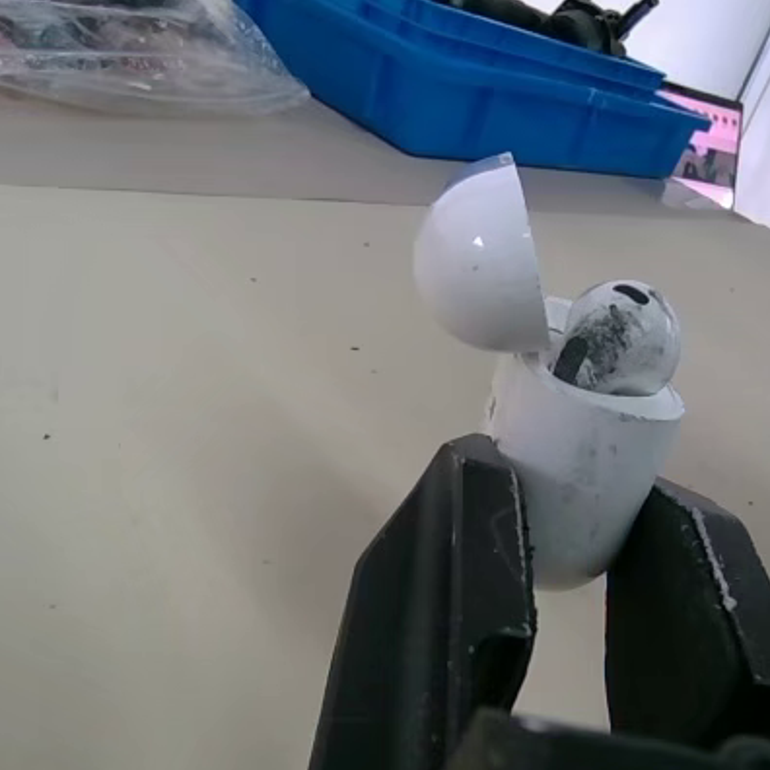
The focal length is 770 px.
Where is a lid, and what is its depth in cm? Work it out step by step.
Pixel: (479, 279)
Edges: (456, 176), (493, 349)
Size in the image = √((493 − 456)² + (349 − 176)²) = 177 px
Physical size ≈ 1.9 cm
Depth = focal length × physical size / size in the image = 770 × 1.9 / 177 = 8.3 cm
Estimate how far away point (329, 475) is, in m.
0.190
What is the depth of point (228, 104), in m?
0.397
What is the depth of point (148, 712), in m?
0.126
